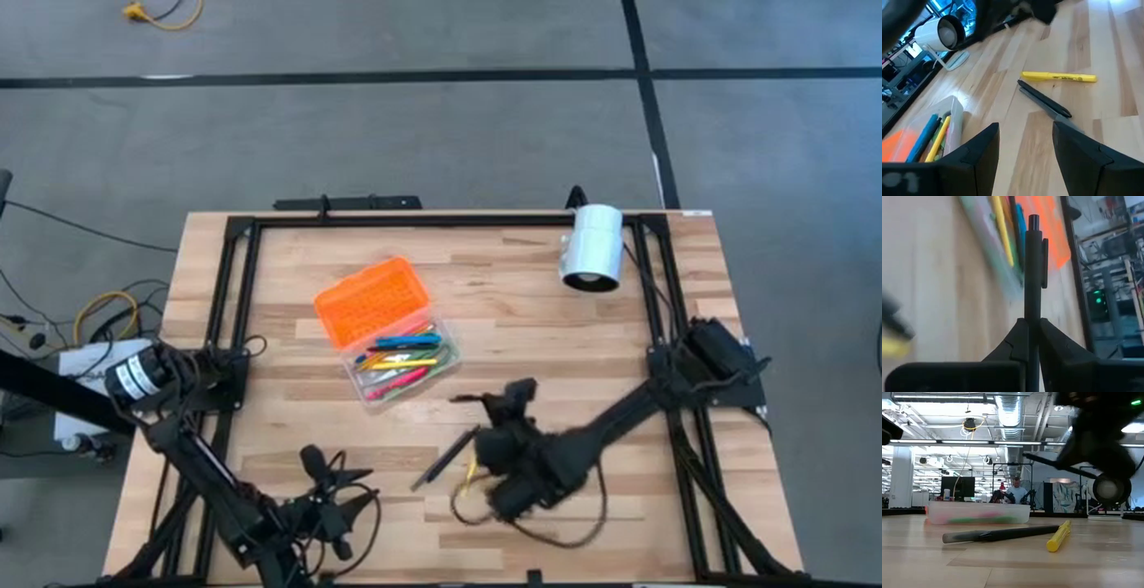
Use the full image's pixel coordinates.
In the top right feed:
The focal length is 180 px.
(1) Work out how far the spot at pixel 1118,103 is from the camera's viewpoint. Reply in plain English.
Solution: The distance from the camera to the spot at pixel 1118,103 is 20.2 centimetres.
(2) What depth would a depth sensor at the camera report for the spot at pixel 1117,135? Reply in plain English.
Solution: The estimated depth of the spot at pixel 1117,135 from the camera is 17.7 centimetres.
(3) Would you say the yellow marker @ 1059,77 sits under 20 centimetres away from the camera?
Solution: No.
(4) Tell me the distance between the camera and the spot at pixel 1028,68. Reply in plain English.
Solution: From where the picture was taken, the spot at pixel 1028,68 is about 36.5 centimetres away.
(5) Which is farther from the spot the photo was taken from, the spot at pixel 928,30 or the spot at pixel 891,72? Reply in plain English.
Solution: In terms of distance to the camera, between the spot at pixel 928,30 and the spot at pixel 891,72 the larger belongs to the spot at pixel 891,72.
(6) Tell me how far into the scene the spot at pixel 1041,168 sits, measured from the camera. Reply in plain English.
Solution: Looking through the camera, the spot at pixel 1041,168 is about 19.5 centimetres away.
